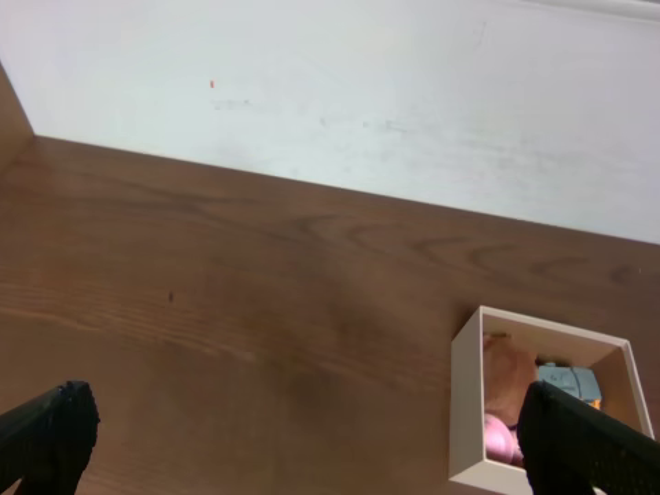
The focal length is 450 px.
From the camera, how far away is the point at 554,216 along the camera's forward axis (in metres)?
0.800

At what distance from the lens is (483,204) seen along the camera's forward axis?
0.799 m

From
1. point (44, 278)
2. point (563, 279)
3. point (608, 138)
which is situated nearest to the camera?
point (44, 278)

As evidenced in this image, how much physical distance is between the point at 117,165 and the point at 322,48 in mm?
425

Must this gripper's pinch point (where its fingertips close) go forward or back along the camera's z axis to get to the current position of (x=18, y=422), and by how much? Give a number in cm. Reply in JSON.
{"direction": "back", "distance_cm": 2.3}

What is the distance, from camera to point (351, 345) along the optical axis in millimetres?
623

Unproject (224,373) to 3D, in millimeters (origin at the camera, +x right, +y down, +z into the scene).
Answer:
(-138, 164, 574)

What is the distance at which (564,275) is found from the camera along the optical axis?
755 mm

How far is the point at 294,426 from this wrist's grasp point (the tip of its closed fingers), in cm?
49.0

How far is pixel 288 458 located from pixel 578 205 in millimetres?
617

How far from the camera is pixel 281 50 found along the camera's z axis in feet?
1.987

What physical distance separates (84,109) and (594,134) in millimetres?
797

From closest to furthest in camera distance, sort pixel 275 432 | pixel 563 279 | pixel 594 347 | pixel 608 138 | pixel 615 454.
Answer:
1. pixel 615 454
2. pixel 275 432
3. pixel 594 347
4. pixel 608 138
5. pixel 563 279

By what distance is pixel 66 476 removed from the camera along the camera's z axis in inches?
3.33

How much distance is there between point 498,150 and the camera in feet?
2.302

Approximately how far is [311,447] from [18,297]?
1.482 ft

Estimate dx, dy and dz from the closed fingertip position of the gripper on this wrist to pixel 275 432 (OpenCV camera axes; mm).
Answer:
(-59, 192, 444)

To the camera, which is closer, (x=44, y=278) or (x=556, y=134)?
(x=44, y=278)

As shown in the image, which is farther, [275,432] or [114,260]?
[114,260]

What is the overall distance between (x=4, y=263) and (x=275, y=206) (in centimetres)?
42.0

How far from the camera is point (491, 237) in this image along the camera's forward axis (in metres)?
0.784

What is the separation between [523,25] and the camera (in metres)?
0.549

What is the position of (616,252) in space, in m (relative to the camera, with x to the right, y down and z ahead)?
(0.496, 0.008, 0.804)

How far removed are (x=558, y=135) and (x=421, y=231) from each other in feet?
0.807

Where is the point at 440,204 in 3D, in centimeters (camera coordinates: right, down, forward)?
(19.5, -7.7, 81.1)

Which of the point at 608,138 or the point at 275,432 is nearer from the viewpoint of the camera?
the point at 275,432

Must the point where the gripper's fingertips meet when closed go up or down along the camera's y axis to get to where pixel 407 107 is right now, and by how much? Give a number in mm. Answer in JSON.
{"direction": "up", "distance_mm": 237}
